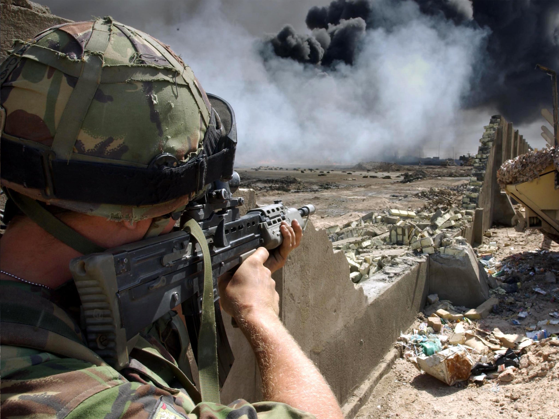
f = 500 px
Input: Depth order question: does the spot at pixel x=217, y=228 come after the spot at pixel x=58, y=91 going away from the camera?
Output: yes
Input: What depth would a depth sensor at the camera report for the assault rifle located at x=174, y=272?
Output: 91.5cm
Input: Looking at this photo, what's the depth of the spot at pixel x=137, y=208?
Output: 85.4cm
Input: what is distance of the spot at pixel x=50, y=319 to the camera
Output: 77.4cm
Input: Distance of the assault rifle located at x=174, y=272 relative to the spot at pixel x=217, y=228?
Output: 14.1cm
